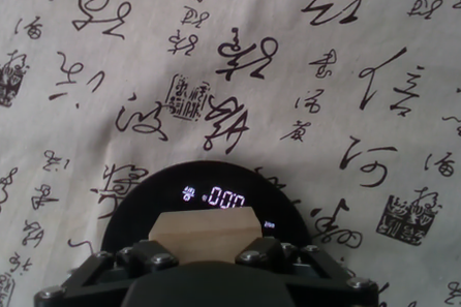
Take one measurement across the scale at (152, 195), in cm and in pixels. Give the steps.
Real size ~ 12.1 cm
Edge pixels: (114, 209), (292, 203)
Size in the image = sqrt((292 - 114)**2 + (209 - 203)**2) = 178 px
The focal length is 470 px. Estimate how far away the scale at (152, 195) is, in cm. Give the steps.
Distance from the camera = focal length * real size / size in the image = 470 * 12.1 / 178 = 31.9 cm
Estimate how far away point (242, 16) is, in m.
0.32
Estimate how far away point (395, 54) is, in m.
0.32
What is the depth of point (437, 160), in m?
0.32
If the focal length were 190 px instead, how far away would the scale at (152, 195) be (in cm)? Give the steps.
Distance from the camera = focal length * real size / size in the image = 190 * 12.1 / 178 = 12.9 cm
